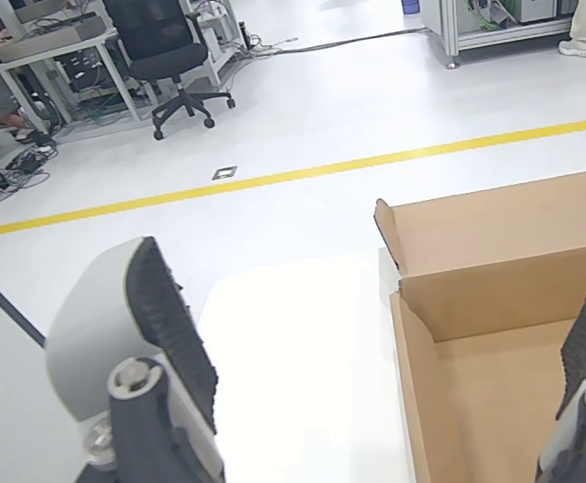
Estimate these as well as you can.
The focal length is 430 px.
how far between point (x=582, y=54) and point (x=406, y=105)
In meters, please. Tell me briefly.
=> 1.24 metres or so.
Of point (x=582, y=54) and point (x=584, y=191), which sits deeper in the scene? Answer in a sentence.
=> My answer is point (x=582, y=54).
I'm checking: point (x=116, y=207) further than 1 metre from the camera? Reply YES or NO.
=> YES.
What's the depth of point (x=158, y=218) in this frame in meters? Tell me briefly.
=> 2.27 metres or so.
